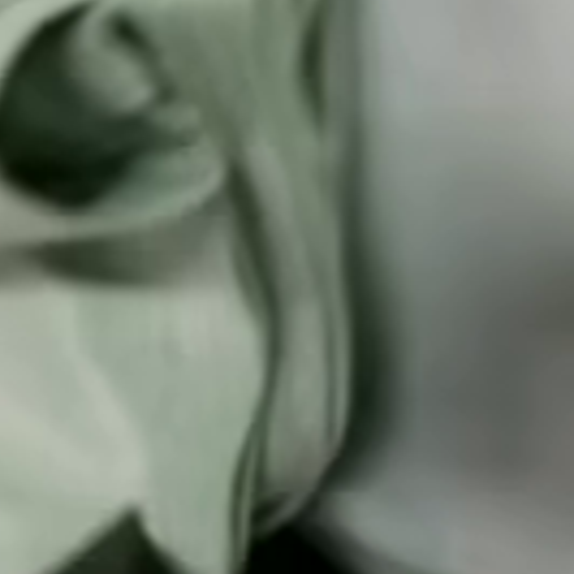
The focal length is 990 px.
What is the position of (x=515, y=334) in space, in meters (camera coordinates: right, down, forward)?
(0.028, 0.006, 0.124)

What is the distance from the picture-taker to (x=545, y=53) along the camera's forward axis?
10.4cm

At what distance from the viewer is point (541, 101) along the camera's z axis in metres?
0.107

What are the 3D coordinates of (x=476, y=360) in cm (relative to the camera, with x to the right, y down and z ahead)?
(2.4, 0.9, 12.9)

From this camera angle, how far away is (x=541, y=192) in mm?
112

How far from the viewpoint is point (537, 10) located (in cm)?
10.3

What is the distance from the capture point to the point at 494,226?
117 mm

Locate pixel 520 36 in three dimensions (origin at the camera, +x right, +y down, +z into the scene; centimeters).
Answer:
(2.3, -2.5, 10.5)

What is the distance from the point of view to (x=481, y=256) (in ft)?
0.393

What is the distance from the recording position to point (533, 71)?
0.347 feet

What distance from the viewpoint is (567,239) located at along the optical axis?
0.114m

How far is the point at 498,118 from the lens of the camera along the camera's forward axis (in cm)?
10.9
